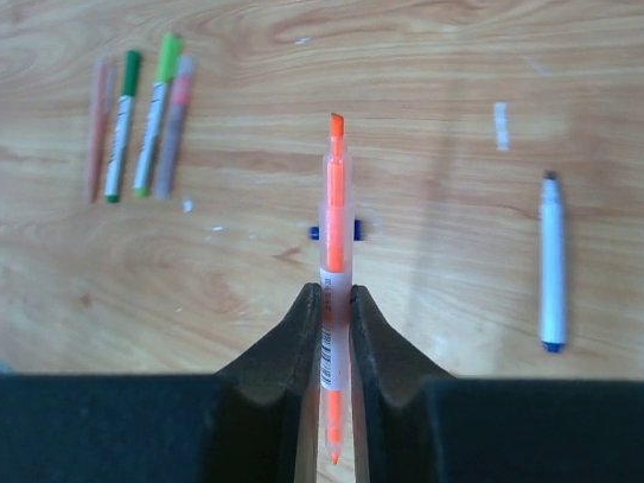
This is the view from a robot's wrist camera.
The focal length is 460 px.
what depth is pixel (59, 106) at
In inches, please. 20.2
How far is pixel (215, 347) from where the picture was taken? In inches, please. 14.1
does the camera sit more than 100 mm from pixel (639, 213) Yes.
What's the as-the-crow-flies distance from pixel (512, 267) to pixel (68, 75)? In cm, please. 50.2
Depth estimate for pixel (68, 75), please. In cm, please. 50.6
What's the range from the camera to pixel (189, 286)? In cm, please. 37.7
